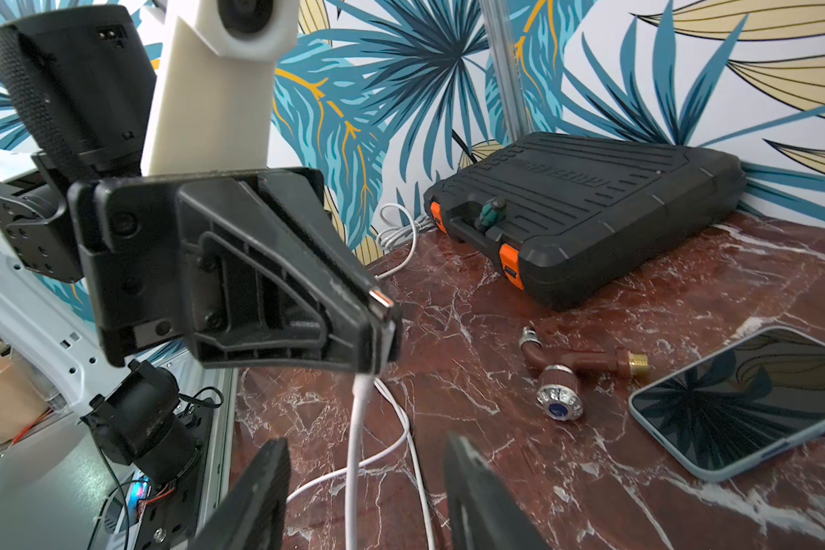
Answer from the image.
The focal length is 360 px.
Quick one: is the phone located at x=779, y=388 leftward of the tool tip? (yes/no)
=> No
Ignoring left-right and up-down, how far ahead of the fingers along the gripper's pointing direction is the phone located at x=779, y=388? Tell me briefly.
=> About 14.3cm along the axis.
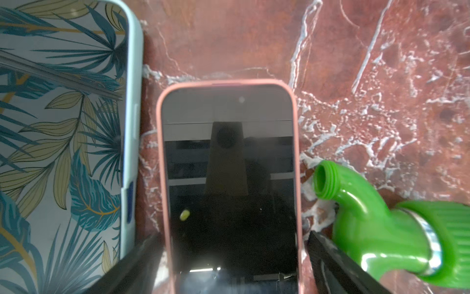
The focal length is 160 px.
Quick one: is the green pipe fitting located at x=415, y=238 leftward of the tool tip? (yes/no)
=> No
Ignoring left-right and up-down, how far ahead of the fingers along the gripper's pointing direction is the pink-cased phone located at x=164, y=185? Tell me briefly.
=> About 1.0cm along the axis.
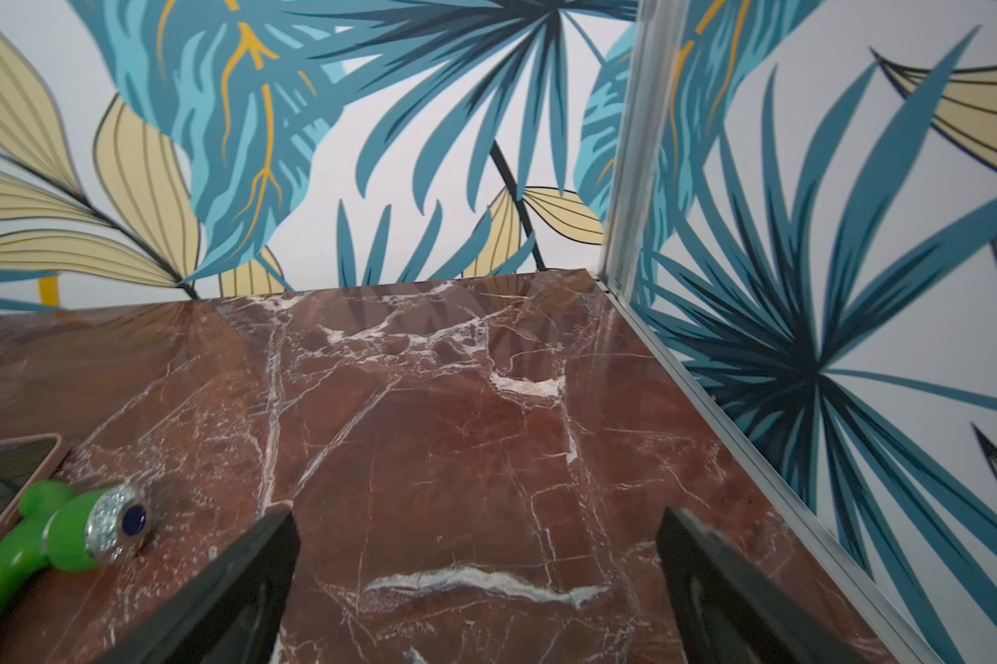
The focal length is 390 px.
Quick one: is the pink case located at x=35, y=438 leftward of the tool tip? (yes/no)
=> Yes
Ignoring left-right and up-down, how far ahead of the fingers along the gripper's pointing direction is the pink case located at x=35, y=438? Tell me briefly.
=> About 15.0cm along the axis.
